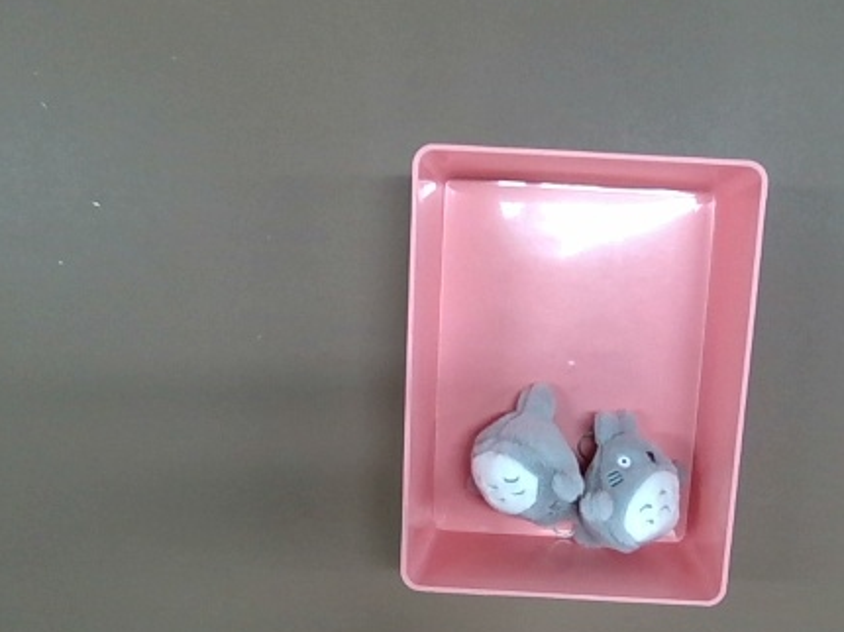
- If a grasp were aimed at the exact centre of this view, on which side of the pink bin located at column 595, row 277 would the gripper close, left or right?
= left
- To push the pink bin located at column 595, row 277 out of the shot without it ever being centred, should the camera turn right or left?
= left
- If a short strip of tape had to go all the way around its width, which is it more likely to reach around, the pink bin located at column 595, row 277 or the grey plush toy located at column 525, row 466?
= the grey plush toy
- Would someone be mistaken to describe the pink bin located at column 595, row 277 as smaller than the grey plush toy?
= yes
